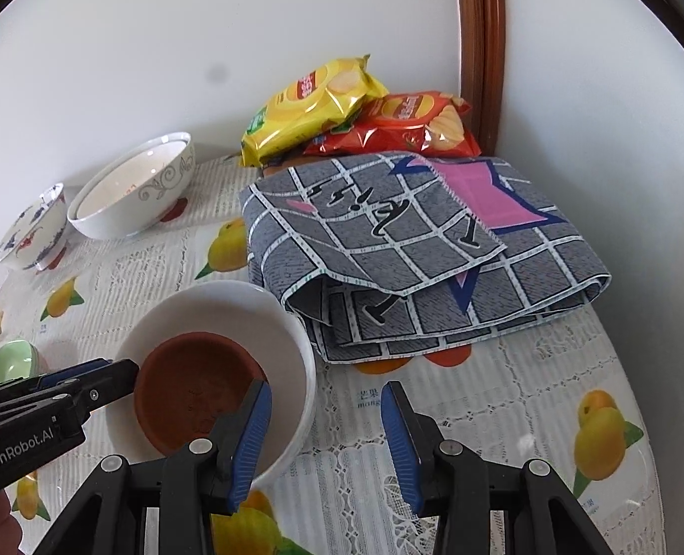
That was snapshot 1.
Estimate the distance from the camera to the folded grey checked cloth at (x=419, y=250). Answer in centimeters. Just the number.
21.0

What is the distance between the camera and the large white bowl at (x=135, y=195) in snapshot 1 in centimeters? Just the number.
26.0

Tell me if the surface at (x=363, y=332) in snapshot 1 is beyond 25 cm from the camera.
No.

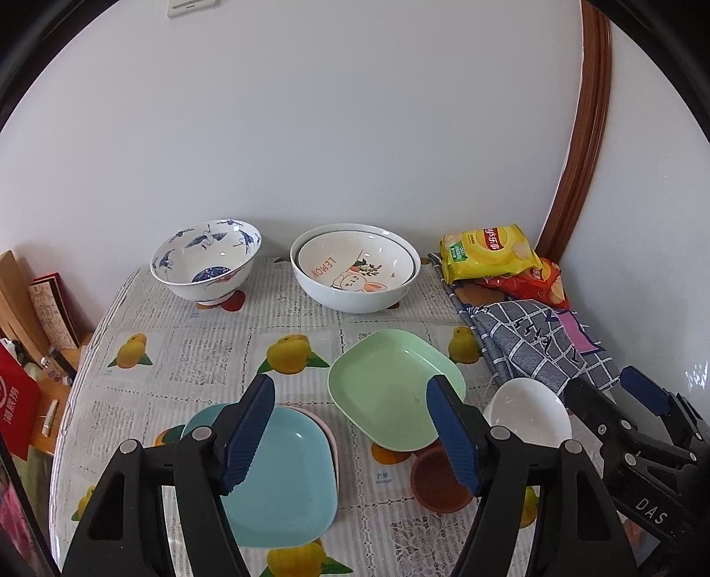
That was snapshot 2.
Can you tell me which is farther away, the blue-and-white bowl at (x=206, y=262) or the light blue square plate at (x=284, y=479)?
blue-and-white bowl

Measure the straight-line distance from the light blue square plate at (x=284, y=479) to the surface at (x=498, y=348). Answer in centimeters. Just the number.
30.9

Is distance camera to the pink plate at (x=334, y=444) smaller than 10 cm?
No.

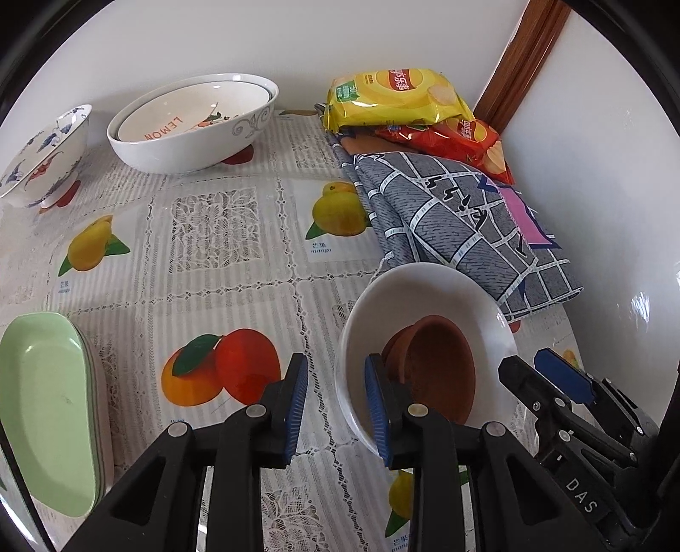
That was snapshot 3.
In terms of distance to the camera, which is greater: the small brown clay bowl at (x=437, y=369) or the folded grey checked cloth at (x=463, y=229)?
folded grey checked cloth

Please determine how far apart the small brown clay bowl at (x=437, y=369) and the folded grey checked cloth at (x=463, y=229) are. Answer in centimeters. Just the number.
9.7

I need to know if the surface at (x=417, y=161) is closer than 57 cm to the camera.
Yes.

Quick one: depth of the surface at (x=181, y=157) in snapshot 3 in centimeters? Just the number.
17.7

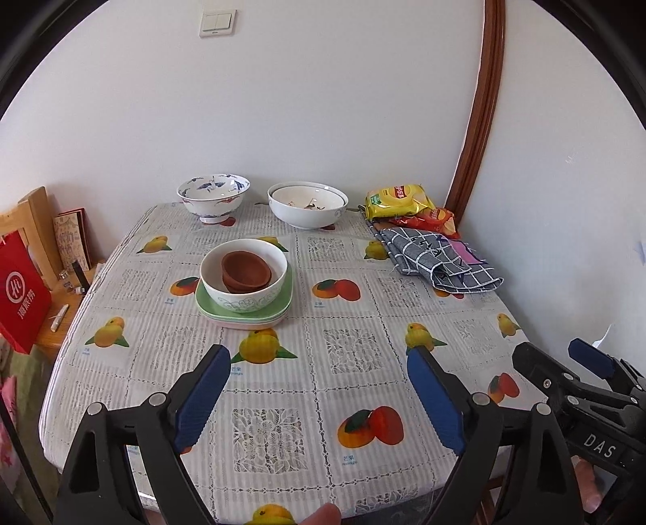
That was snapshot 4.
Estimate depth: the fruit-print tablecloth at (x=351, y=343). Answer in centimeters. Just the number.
34.5

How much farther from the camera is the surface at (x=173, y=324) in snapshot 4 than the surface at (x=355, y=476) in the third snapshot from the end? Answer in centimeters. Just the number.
8.1

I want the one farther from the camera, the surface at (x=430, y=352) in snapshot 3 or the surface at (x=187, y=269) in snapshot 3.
surface at (x=187, y=269) in snapshot 3

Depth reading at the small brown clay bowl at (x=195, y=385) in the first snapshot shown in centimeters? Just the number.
14.0

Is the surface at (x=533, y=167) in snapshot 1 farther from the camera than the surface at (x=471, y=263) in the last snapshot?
No.

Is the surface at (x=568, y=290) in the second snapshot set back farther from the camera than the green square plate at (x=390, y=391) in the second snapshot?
Yes.

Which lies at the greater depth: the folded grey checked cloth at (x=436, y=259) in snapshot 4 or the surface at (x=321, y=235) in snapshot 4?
surface at (x=321, y=235) in snapshot 4

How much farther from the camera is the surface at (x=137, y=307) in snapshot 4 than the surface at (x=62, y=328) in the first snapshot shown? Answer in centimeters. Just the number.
8.9

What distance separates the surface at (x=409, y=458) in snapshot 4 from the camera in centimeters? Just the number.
22.2

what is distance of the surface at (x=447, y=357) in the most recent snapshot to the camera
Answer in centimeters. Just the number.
34.2

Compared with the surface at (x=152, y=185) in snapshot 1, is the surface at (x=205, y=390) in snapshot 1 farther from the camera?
No.

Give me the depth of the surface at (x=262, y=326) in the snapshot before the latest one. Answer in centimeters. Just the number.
17.3

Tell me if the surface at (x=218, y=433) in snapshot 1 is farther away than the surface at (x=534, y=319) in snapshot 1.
No.

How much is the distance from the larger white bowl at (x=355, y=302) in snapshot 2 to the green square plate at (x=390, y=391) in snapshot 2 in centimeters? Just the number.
12.0

